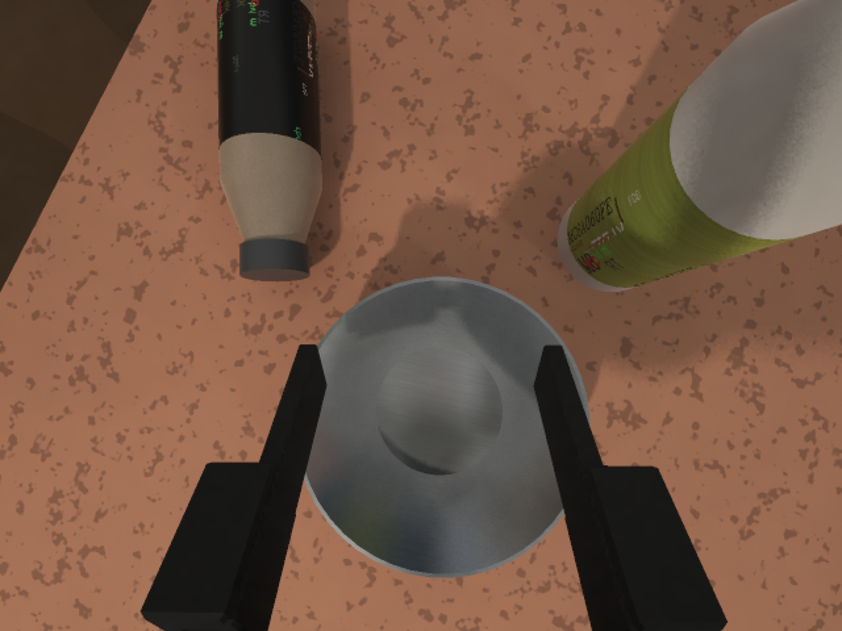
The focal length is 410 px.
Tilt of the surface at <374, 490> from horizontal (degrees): 51 deg
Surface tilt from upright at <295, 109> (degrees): 43 deg
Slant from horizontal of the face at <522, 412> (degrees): 51 deg
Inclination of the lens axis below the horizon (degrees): 85 deg
